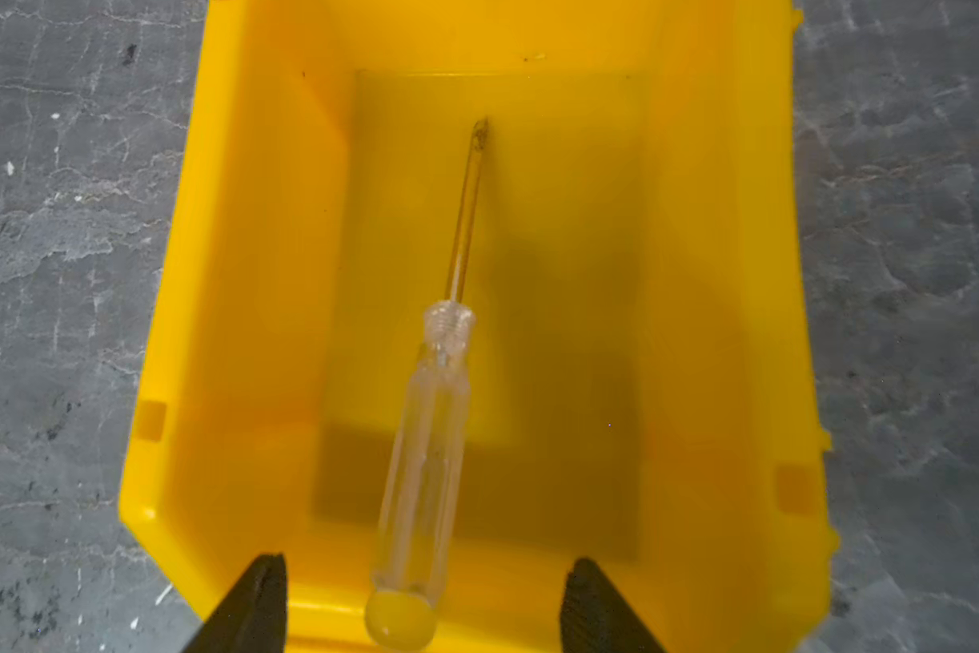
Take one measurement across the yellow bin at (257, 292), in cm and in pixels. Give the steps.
Physical size ≈ 12.0 cm
Opposite edges: (157, 302), (802, 279)
Apparent size = sqrt((802 - 157)^2 + (302 - 279)^2) = 645 px
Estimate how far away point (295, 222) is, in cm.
15.2
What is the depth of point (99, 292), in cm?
20.1
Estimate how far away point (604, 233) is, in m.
0.17
